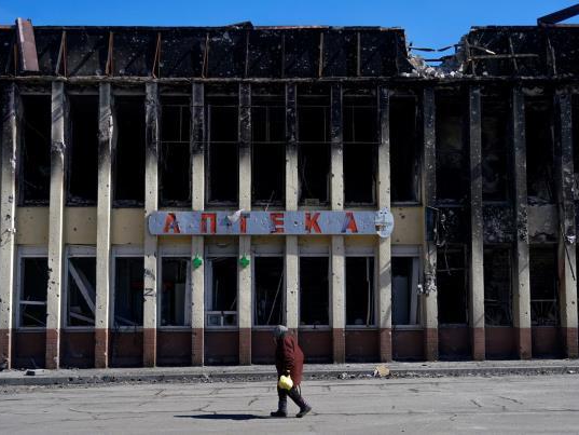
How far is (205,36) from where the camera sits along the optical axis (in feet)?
67.8

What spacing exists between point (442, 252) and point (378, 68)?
5283 mm

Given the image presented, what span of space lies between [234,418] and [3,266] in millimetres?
10123

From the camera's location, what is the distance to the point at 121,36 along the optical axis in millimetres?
20640

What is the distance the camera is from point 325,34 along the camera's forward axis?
20731 mm

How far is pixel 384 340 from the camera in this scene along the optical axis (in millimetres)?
20076

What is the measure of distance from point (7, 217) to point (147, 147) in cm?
403

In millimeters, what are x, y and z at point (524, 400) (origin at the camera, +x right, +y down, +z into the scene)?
(4231, 3301, 13609)

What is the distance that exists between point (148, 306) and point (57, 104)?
5.81 metres

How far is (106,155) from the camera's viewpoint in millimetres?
20353

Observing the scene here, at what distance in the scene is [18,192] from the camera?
2045 centimetres

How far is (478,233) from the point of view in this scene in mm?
20191

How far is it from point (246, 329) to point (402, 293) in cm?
440

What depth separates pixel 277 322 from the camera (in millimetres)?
20643

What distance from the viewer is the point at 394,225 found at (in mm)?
20489

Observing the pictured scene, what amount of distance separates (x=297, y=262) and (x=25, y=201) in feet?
24.5

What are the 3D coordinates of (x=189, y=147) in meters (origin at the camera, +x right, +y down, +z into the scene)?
(-2.75, -1.92, 20.99)

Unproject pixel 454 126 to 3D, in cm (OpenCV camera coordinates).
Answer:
(466, -256, 2142)
